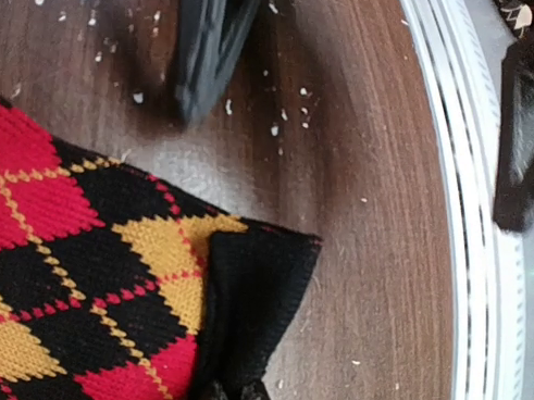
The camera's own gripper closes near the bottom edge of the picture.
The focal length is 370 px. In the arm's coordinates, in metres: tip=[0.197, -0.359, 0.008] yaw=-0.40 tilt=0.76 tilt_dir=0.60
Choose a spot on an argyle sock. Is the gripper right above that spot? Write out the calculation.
Argyle sock: pixel (62, 299)
Going straight down, the gripper lands at: (222, 390)
Error right in the image: about -0.045 m
Error up in the image: about 0.028 m
Image right, in the arm's axes = (cos(yaw), sin(yaw)) = (cos(-0.40), sin(-0.40)) = (0.921, -0.389)
Image up, in the arm's axes = (-sin(yaw), cos(yaw)) = (0.389, 0.921)
Move = error right * image right + error up * image up = -0.045 * (0.921, -0.389) + 0.028 * (0.389, 0.921) = (-0.031, 0.043) m
Goal = tip + move = (0.197, -0.359) + (-0.031, 0.043) = (0.166, -0.316) m
Distance to move = sqrt((-0.031)^2 + 0.043^2) = 0.053 m
Lined up (within 0.02 m)? 0.053 >= 0.02, so no
